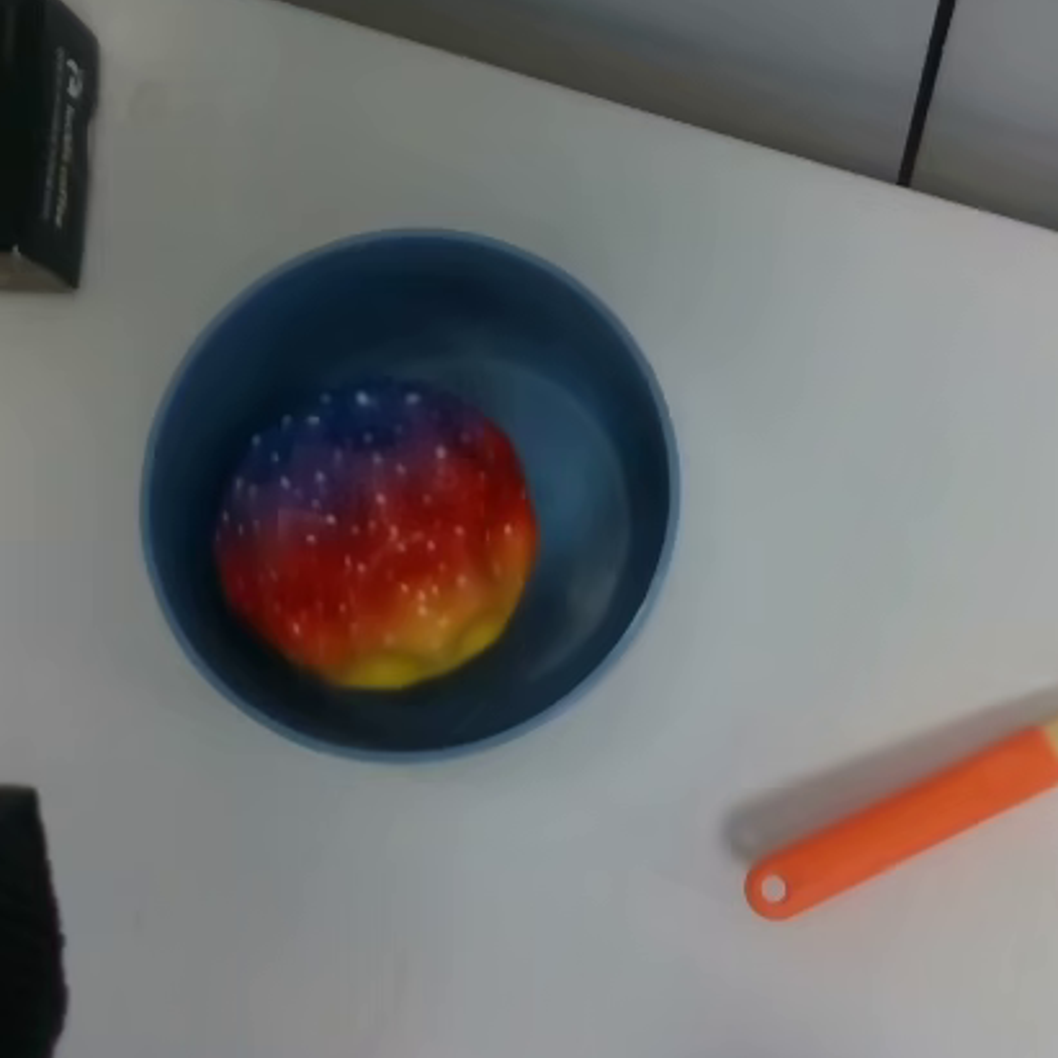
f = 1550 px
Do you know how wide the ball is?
Something like 7.0 centimetres.
